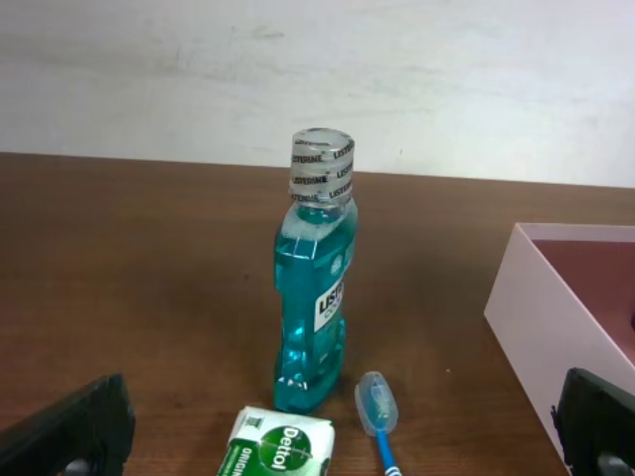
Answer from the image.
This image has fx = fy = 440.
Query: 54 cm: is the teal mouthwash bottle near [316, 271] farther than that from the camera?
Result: No
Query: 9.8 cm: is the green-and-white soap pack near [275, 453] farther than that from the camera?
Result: Yes
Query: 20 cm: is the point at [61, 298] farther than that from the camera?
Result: Yes
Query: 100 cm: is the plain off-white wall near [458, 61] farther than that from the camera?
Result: No
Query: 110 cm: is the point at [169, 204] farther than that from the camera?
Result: No
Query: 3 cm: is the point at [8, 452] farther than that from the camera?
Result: Yes
